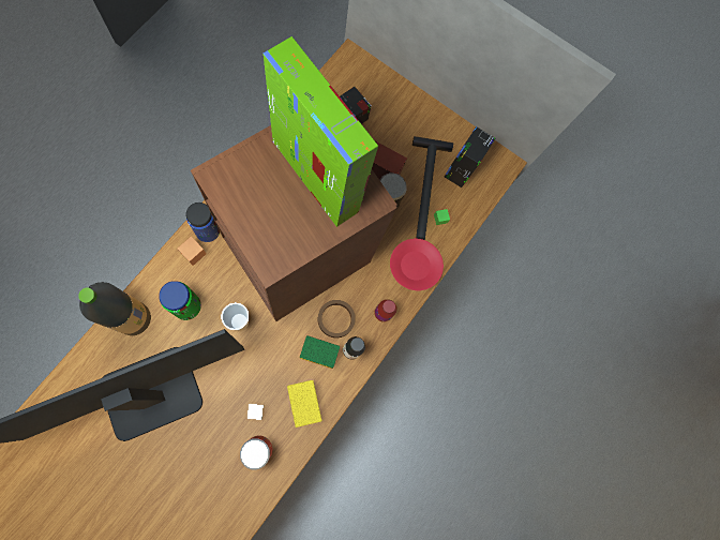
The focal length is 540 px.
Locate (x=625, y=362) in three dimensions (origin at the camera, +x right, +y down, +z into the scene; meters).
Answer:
(1.042, 0.366, 2.223)

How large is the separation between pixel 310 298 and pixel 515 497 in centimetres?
124.4

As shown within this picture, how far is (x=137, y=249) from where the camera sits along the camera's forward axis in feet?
6.97

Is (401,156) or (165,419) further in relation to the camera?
(401,156)

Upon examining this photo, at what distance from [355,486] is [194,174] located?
1.42 m

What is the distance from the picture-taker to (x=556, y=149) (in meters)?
2.42

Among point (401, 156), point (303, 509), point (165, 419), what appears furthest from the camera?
point (303, 509)

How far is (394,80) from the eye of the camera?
1.58 meters

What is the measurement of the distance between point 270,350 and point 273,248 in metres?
0.45

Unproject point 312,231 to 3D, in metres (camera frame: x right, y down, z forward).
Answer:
(-0.090, -0.071, 1.012)

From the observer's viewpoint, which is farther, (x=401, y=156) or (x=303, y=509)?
(x=303, y=509)

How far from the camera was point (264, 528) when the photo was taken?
76.20 inches

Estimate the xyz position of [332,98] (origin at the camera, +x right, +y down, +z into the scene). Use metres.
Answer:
(-0.040, -0.244, 0.773)

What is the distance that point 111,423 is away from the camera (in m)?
1.27

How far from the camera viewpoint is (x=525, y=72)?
4.232ft

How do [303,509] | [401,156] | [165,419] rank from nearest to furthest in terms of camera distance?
[165,419]
[401,156]
[303,509]

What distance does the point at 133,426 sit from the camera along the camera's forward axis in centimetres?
127.8

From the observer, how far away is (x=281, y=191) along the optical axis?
1.02m

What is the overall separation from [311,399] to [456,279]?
3.556ft

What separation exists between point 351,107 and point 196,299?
0.65 meters

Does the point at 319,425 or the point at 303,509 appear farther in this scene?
the point at 303,509

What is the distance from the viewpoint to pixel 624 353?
223.2cm

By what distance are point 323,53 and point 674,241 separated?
1704 millimetres
